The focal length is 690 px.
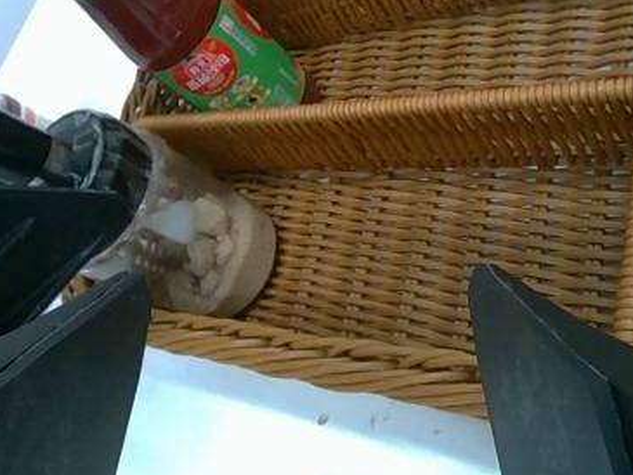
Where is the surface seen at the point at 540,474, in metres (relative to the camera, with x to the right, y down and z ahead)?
(0.034, 0.036, 0.104)

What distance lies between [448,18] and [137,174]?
0.17 meters

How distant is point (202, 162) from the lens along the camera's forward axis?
14.58 inches

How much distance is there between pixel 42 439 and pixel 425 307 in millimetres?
197

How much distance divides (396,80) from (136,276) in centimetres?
22.0

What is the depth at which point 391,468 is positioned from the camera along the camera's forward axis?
0.27m

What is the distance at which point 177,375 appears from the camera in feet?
1.18

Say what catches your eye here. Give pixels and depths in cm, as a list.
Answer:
- jar (181, 233): 28.4 cm

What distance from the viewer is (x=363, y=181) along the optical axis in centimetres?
31.9

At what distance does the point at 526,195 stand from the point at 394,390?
0.10 meters

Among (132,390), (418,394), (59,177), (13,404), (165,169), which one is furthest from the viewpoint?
(165,169)

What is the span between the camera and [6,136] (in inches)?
9.31

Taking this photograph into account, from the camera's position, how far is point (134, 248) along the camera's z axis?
0.27 m

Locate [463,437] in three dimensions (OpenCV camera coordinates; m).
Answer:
(0.055, 0.074, 0.256)

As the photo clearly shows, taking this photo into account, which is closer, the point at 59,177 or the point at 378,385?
the point at 378,385

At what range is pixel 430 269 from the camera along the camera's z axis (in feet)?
0.93

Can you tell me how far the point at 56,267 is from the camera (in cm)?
24.6

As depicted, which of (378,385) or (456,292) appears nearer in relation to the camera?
(378,385)
